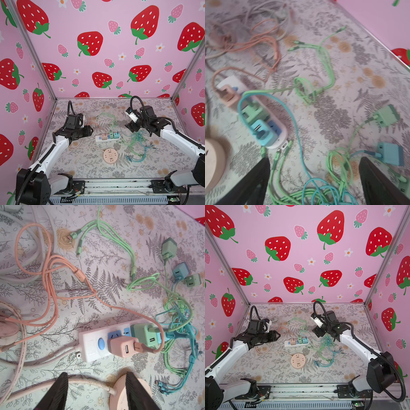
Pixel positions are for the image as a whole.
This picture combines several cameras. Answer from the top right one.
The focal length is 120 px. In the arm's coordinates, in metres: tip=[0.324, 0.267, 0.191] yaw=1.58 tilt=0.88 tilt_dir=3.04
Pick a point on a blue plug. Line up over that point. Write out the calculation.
Blue plug: pixel (263, 132)
Where the gripper would land: (303, 156)
Gap right in the image ≈ -0.070 m
Gap up in the image ≈ 0.038 m
Image right, in the arm's axes = (cos(yaw), sin(yaw)) = (cos(1.58), sin(1.58)) = (-0.009, 1.000)
Image up, in the arm's axes = (-sin(yaw), cos(yaw)) = (-1.000, -0.009)
Move = gap right × image right + gap up × image up = -0.070 × (-0.009, 1.000) + 0.038 × (-1.000, -0.009) = (-0.037, -0.070) m
Target = tip + move = (0.324, 0.267) + (-0.037, -0.070) = (0.287, 0.197) m
Length of the move = √((-0.037)² + (-0.070)²) = 0.079 m
Already lined up (within 0.02 m)? 0.079 ≥ 0.02, so no
